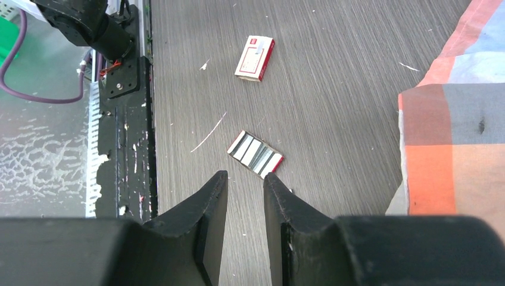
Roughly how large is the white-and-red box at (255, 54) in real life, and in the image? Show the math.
Actual size ≈ 7.1 cm
Edges: (247, 79), (262, 36)
Apparent size = √((262 - 247)² + (79 - 36)²) = 46 px
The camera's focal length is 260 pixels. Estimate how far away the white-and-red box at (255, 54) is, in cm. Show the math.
Depth = focal length · actual size / apparent size = 260 · 7.1 / 46 = 40.1 cm
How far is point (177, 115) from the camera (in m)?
0.41
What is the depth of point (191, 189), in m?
0.37
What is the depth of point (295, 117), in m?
0.35
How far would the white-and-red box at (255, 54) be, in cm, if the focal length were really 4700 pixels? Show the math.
Depth = focal length · actual size / apparent size = 4700 · 7.1 / 46 = 725.4 cm
